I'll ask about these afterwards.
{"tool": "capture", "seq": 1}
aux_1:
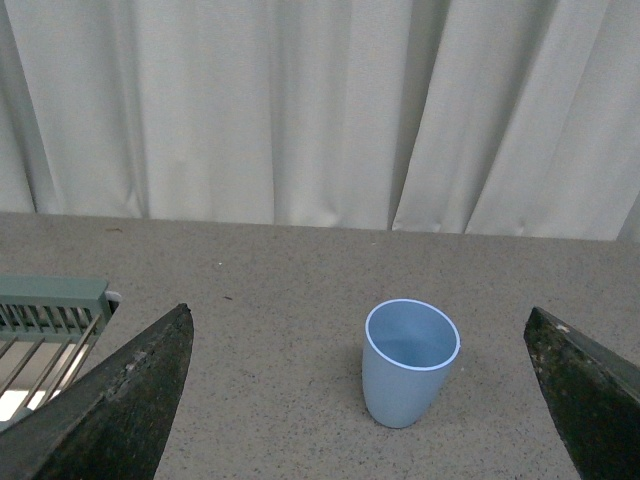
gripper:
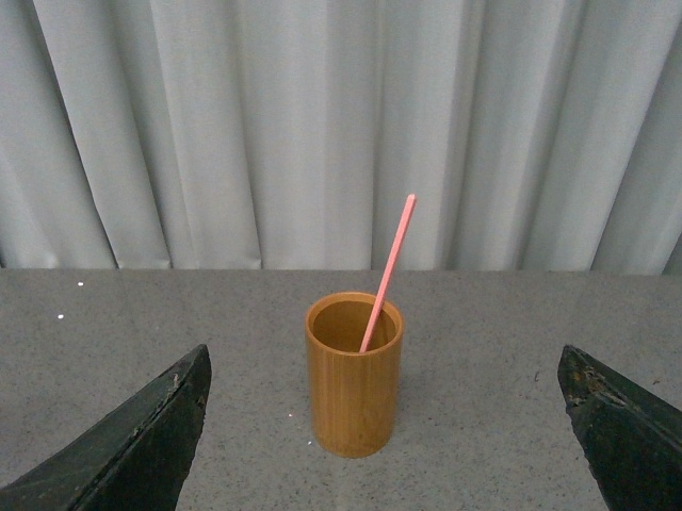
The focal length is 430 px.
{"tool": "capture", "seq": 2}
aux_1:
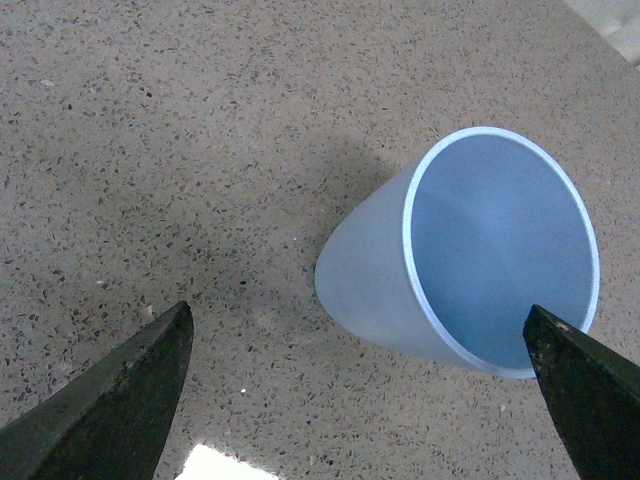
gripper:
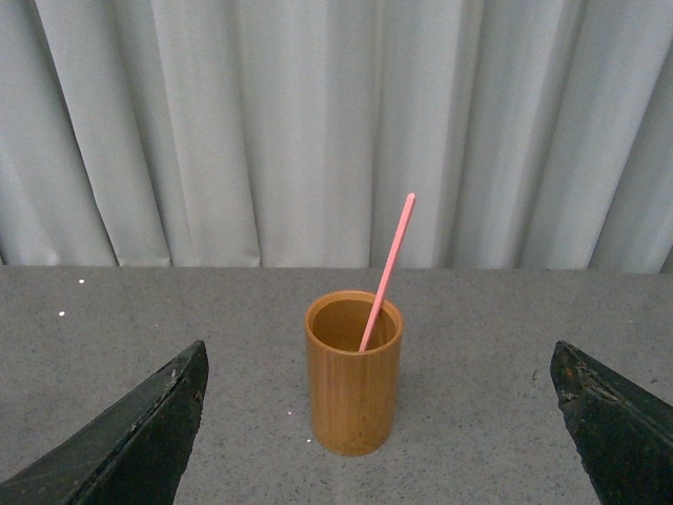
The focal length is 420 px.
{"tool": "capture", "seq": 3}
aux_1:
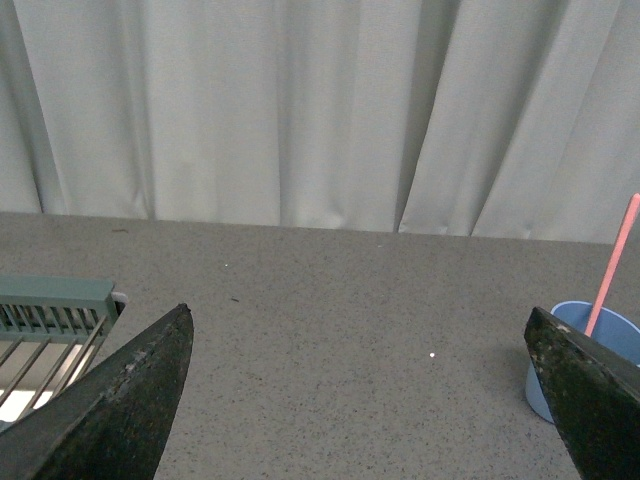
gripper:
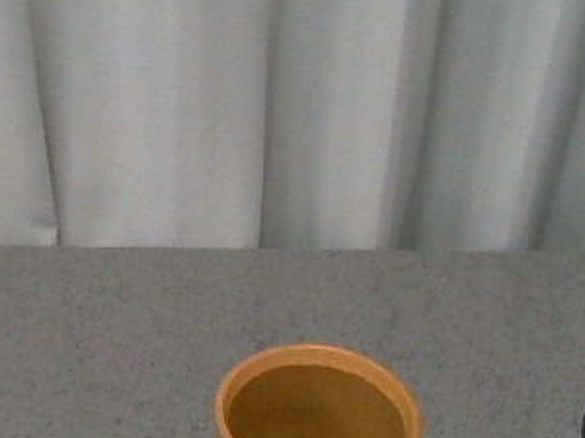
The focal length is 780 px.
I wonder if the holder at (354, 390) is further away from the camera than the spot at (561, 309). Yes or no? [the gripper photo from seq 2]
No
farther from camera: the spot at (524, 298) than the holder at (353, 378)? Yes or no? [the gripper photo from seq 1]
Yes
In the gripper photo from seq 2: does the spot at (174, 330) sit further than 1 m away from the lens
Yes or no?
No
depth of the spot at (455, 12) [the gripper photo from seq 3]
Somewhere near 0.634 m.
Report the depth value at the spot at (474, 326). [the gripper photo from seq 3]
Somewhere near 0.591 m.
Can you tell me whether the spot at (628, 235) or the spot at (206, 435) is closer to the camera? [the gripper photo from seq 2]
The closer one is the spot at (206, 435).
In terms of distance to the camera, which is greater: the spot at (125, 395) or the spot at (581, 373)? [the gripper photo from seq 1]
That's the spot at (125, 395).
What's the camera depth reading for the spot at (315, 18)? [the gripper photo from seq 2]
0.477 m from the camera.
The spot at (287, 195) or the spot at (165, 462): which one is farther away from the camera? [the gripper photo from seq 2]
I think the spot at (287, 195).
